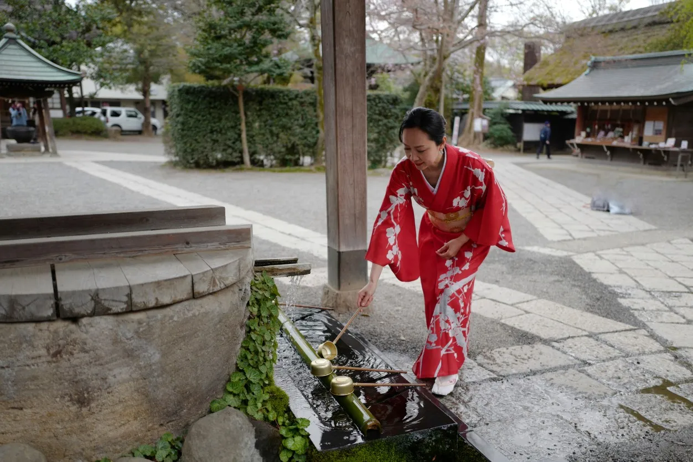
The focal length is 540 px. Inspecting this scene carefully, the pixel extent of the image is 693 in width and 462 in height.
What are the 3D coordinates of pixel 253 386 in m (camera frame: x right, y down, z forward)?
(-0.41, 0.68, 2.36)

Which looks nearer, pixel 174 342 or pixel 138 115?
pixel 174 342

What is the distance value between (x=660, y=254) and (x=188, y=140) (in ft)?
38.0

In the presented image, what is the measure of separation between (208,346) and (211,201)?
8075mm

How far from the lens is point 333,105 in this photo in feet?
12.7

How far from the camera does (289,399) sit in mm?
2523

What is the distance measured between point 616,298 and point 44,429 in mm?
4527

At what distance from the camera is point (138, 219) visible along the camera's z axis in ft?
8.95

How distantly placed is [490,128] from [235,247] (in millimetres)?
23194

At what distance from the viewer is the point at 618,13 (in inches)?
864

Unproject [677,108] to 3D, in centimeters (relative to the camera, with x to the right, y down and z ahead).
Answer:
(998, -370, 1628)

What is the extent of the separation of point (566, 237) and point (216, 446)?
6.55 m

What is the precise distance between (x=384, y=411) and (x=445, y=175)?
1217 millimetres

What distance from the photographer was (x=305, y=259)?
19.6ft

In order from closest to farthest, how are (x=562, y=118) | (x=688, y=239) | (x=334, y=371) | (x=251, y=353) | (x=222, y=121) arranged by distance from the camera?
(x=251, y=353)
(x=334, y=371)
(x=688, y=239)
(x=222, y=121)
(x=562, y=118)

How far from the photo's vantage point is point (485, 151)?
23.4 meters

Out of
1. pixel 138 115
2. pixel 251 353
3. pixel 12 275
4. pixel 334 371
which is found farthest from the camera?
pixel 138 115

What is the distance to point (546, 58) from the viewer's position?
24094mm

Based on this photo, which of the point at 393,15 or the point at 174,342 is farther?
the point at 393,15

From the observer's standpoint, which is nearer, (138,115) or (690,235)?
(690,235)

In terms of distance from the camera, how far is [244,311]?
93.6 inches

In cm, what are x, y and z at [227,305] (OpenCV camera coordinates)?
(-49, 31, 222)

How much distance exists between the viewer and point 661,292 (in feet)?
16.4
